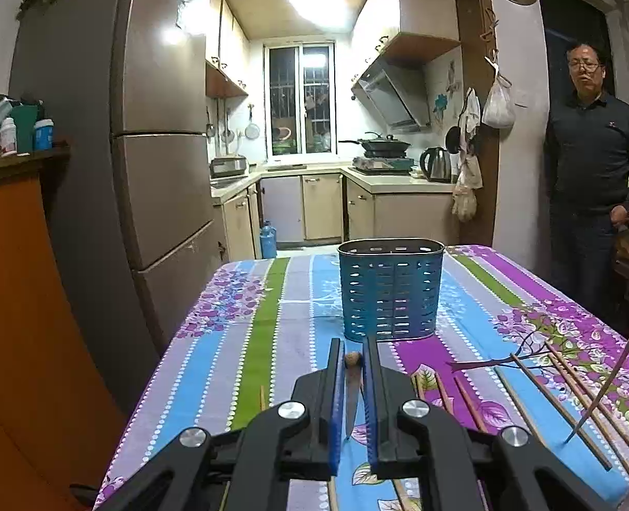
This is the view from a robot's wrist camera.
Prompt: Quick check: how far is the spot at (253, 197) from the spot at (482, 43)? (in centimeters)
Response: I'd say 198.2 cm.

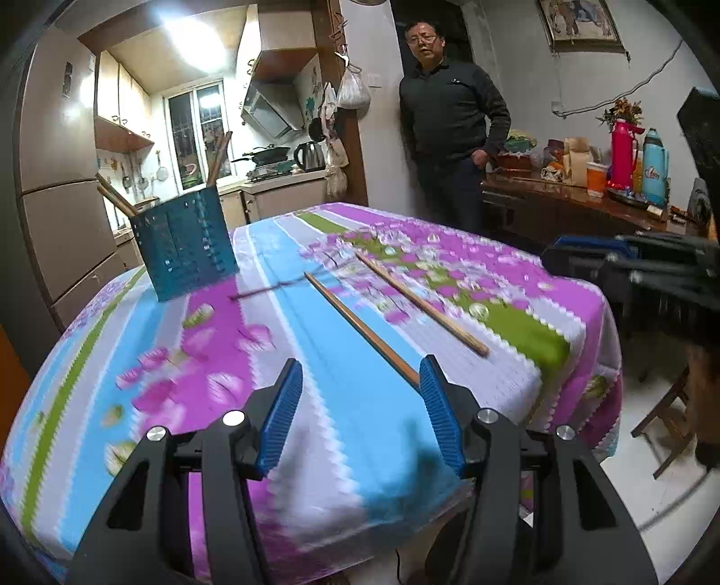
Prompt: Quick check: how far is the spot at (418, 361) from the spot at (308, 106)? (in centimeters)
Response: I'd say 216.0 cm.

